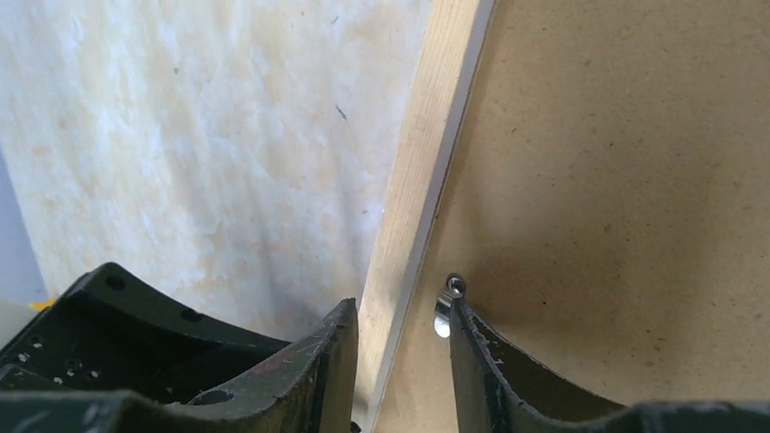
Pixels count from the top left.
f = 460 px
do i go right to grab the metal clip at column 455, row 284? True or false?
True
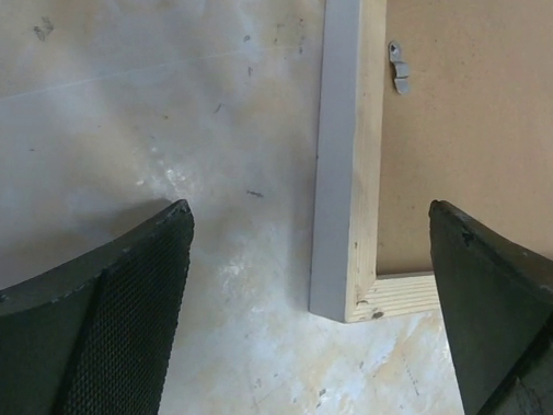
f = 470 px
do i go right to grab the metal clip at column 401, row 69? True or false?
True
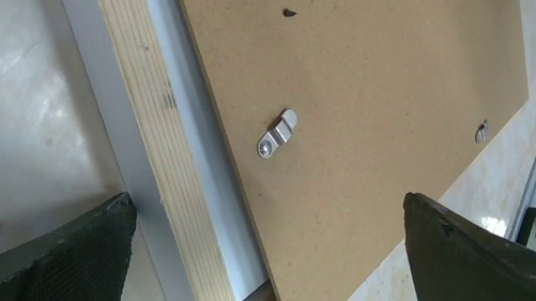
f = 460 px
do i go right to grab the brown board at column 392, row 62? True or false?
True
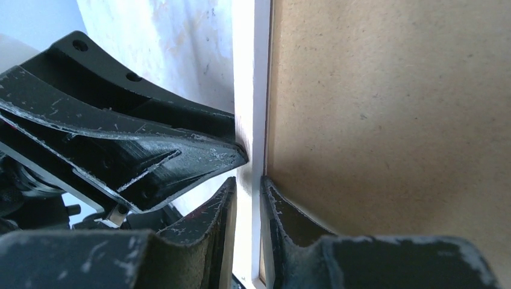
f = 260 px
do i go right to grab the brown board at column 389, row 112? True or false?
True
